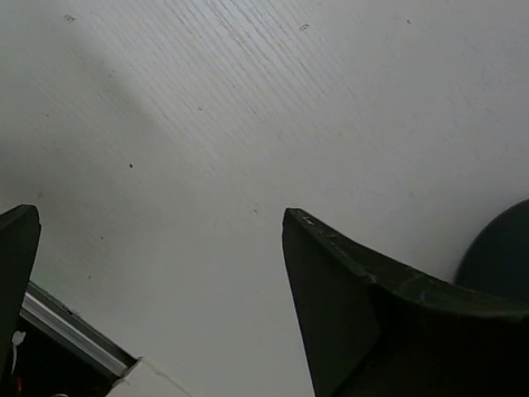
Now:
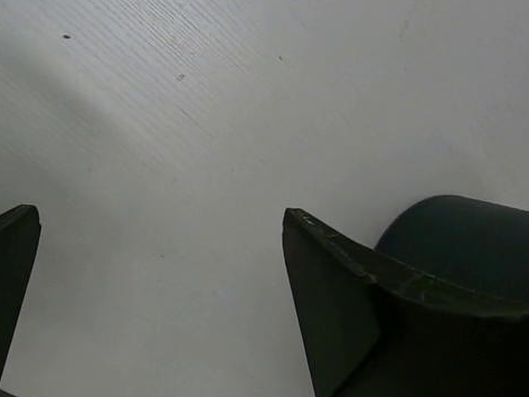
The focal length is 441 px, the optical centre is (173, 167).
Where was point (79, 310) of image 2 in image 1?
[167, 251]
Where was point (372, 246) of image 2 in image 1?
[470, 240]
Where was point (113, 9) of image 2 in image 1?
out of view
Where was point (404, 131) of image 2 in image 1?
[526, 120]
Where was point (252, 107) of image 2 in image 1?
[371, 69]
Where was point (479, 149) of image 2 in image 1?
out of view
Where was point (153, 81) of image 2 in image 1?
[277, 25]
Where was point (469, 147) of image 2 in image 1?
out of view
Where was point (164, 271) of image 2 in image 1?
[255, 226]
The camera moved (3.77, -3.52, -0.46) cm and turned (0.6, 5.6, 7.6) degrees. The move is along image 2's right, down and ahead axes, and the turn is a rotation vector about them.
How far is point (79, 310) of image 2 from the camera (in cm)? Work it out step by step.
Match in image 1: (167, 251)
Lens distortion: small
Corrected for the turn = (167, 251) rotated by (-0.6, -5.6, -7.6) degrees = (135, 259)
Disparity in x = 135 - 79 = 56 px
Pixels from centre = 135 - 173 = -38 px
Depth = (focal length · move right - pixels from centre · move ahead) / disparity = (441 · 3.77 - (-38) · (-0.46)) / 56 = (1662.57 - 17.48) / 56 = 1645.09 / 56 = 29.4 cm
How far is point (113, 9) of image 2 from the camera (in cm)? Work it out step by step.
Match in image 1: out of view, so can't triangulate
Estimated depth ≈ 26.0 cm
